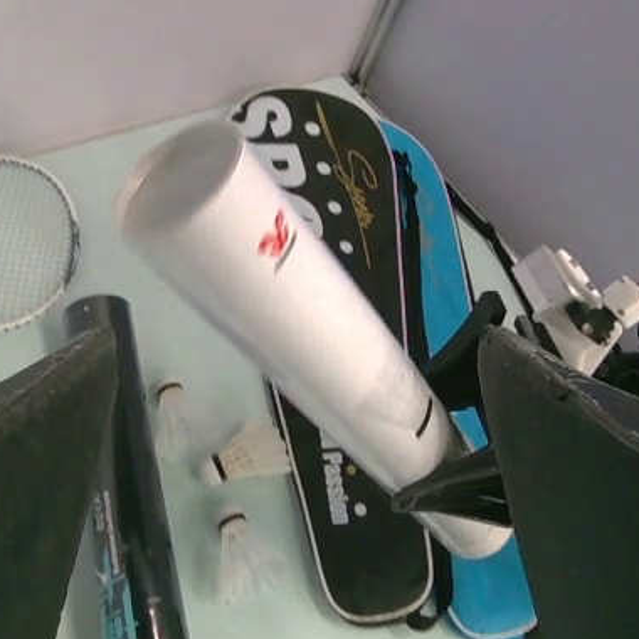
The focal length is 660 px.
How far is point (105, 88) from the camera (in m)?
0.79
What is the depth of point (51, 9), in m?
0.67
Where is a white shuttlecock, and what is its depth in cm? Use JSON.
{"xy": [256, 453], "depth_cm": 62.5}
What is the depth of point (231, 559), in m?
0.57
